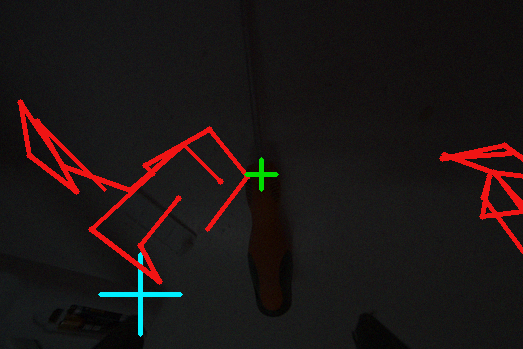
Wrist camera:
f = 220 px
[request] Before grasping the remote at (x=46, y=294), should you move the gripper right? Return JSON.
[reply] {"result": false}
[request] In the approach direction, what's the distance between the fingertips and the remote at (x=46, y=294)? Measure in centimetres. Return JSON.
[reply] {"result_cm": 4.6}
